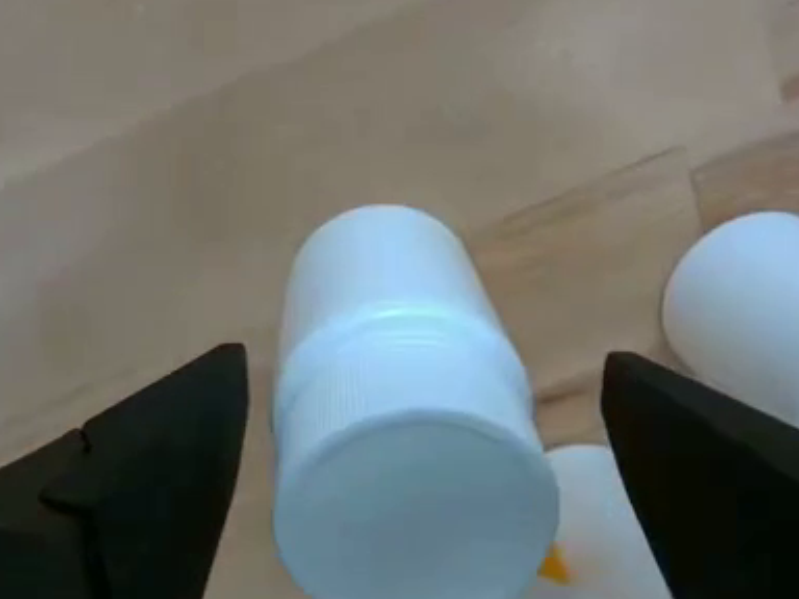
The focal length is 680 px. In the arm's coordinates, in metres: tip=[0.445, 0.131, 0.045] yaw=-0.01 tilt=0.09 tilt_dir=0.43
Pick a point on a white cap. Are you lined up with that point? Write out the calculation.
White cap: at (419, 502)
Where the gripper would land: (437, 385)
Offset right in the picture ≈ -0.007 m
Offset up in the picture ≈ -0.001 m
Picture right, in the arm's axes = (cos(yaw), sin(yaw)) = (cos(-0.01), sin(-0.01)) = (1.000, -0.010)
Picture up, in the arm's axes = (-sin(yaw), cos(yaw)) = (0.010, 1.000)
Move = offset right × picture right + offset up × picture up = -0.007 × (1.000, -0.010) + (-0.001) × (0.010, 1.000) = (-0.007, -0.001) m
Goal = tip + move = (0.445, 0.131) + (-0.007, -0.001) = (0.438, 0.130) m
Distance to move = √((-0.007)² + (-0.001)²) = 0.007 m
Lined up (within 0.02 m)? 0.007 < 0.02, so yes
